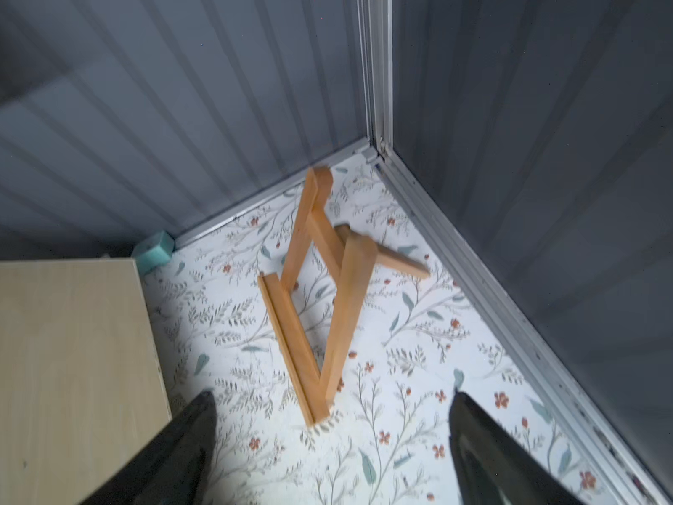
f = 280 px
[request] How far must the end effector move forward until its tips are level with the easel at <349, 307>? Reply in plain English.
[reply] The easel at <349, 307> lies ahead of the gripper tips, along the gripper axis, by 11.7 cm.
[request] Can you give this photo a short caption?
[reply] Wooden stand on a floral surface
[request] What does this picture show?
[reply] A wooden stand that looks like a small easel sits on a white surface with a leaf and flower pattern, in a corner between grey ribbed walls, with a pale flat panel and a small teal object off to the left.
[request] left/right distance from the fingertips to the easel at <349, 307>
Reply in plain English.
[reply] The lateral move that lines the hand up with the easel at <349, 307> is 0.9 cm right.
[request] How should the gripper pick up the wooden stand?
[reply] Close the fingers gently around one of its wooden bars and lift slowly, since its parts may be hinged and could swing.
